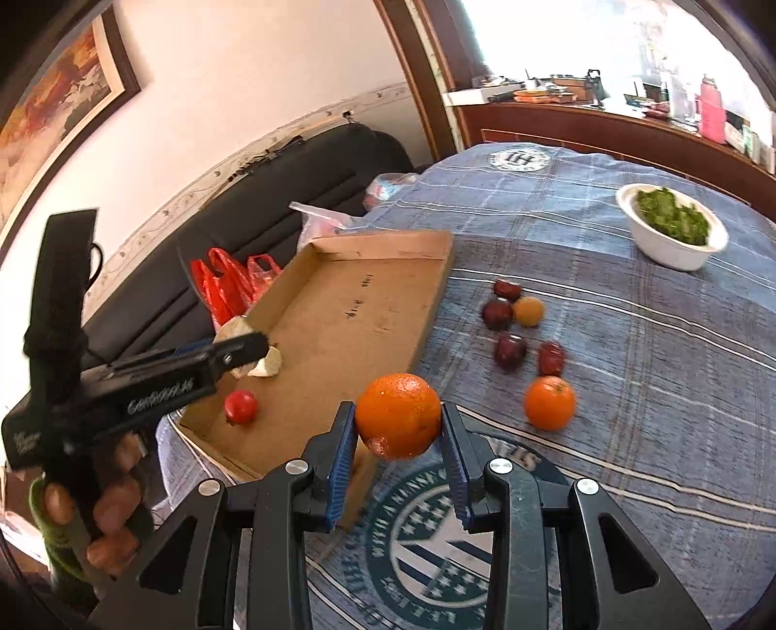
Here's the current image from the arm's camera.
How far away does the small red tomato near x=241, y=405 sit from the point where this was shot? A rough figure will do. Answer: 24 cm
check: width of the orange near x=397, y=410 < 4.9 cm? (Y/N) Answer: Y
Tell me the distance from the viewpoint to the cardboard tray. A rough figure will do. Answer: 31 cm
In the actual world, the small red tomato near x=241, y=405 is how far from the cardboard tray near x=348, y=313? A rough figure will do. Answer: 15 cm
